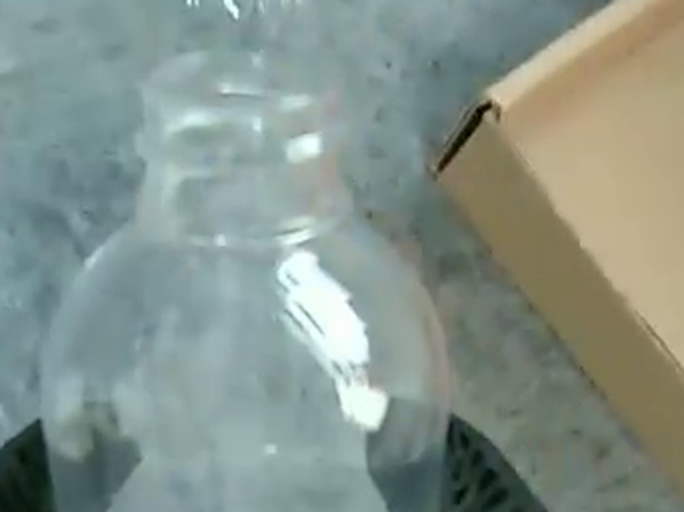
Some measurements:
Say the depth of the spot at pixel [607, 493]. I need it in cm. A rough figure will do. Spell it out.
Twenty-two centimetres
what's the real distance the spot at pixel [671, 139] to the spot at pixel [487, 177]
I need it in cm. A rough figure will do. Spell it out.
Seven centimetres
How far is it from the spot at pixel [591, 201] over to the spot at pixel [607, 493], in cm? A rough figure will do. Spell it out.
Seven centimetres
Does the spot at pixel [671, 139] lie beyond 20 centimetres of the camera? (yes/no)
Yes
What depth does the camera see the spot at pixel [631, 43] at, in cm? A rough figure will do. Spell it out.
Twenty-four centimetres
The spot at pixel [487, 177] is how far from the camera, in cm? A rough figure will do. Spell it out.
Twenty-one centimetres
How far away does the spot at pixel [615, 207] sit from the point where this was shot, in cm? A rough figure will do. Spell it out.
Twenty-four centimetres
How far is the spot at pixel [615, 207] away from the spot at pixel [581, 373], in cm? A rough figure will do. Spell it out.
Four centimetres
